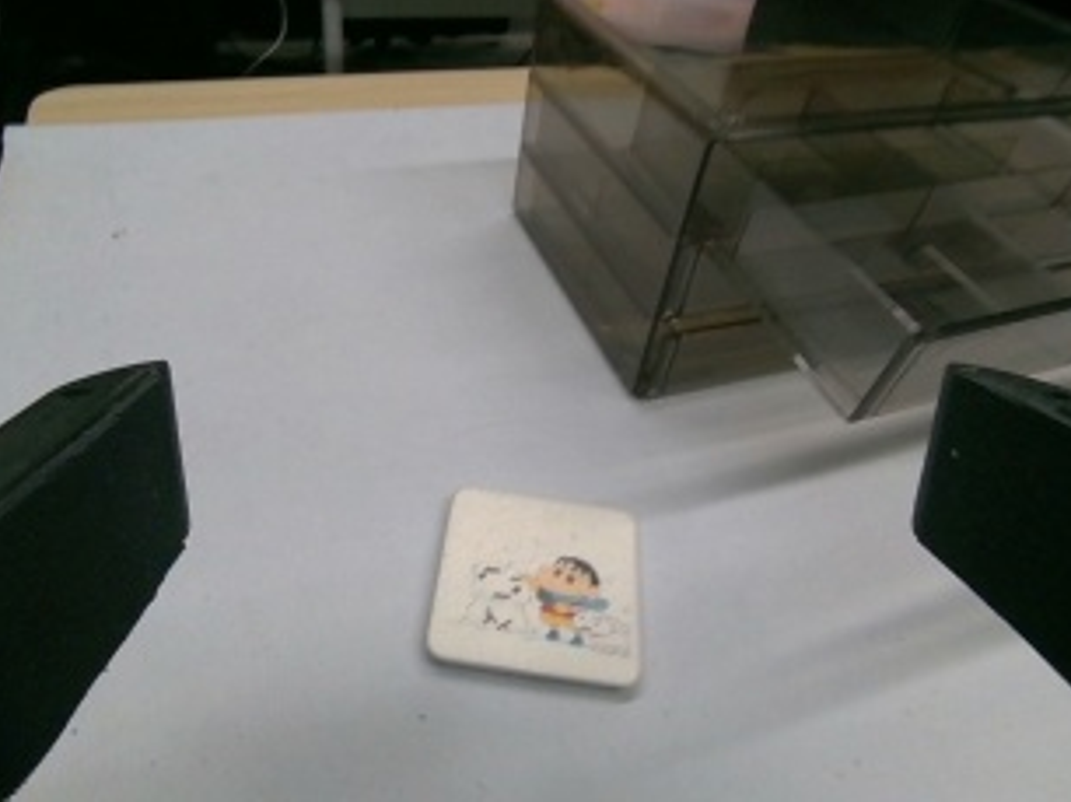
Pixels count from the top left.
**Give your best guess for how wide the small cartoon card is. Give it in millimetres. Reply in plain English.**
It's about 58 mm across.

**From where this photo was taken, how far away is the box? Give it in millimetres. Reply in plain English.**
It's roughly 239 mm from the lens.

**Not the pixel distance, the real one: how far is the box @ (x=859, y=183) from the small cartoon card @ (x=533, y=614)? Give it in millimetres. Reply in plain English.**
Estimated: 167 mm.

